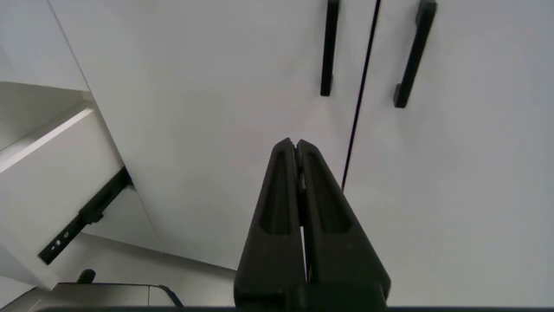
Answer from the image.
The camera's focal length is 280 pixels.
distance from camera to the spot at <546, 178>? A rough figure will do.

approximately 313 mm

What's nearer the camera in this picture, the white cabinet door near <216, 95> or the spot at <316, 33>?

the spot at <316, 33>

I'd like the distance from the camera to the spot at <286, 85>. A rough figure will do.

approximately 321 mm

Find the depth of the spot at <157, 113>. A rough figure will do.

approximately 400 mm

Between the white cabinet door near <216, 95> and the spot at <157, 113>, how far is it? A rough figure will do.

approximately 105 mm

